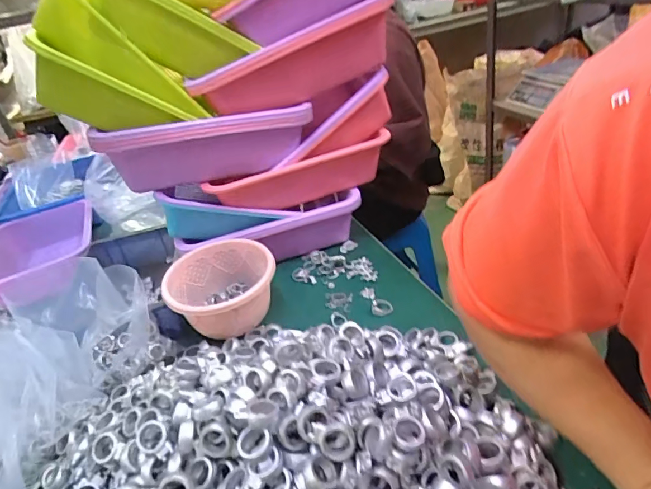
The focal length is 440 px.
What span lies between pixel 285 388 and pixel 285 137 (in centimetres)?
36.5

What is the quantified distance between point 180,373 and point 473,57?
184.9 cm

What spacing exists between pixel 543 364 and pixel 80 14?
0.61 meters

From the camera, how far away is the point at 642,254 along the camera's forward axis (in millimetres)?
200

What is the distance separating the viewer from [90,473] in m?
0.42

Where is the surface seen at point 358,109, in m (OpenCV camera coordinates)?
(0.046, -0.189, 0.618)

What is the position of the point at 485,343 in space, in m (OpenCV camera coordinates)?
(0.132, 0.081, 0.361)

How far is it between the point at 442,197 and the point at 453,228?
165.5 cm

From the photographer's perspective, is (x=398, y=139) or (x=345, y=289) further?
(x=398, y=139)

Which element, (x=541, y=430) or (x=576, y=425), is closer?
(x=576, y=425)

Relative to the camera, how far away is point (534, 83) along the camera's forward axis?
135.9 cm

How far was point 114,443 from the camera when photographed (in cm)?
39.7

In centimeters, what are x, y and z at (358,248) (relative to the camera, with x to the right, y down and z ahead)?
(5.4, 0.6, 71.8)

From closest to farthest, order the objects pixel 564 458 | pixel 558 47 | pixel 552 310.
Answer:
pixel 552 310 < pixel 564 458 < pixel 558 47

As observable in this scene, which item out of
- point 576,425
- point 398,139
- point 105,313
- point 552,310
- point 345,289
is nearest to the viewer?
point 552,310

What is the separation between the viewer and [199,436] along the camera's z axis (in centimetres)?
35.6

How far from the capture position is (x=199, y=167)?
613 millimetres

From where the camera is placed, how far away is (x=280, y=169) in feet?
2.05

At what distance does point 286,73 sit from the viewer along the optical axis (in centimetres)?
55.8

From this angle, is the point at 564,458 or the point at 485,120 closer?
the point at 564,458

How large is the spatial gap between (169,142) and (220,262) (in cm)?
18.9

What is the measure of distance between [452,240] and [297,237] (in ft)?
1.26

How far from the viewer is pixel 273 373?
1.290ft
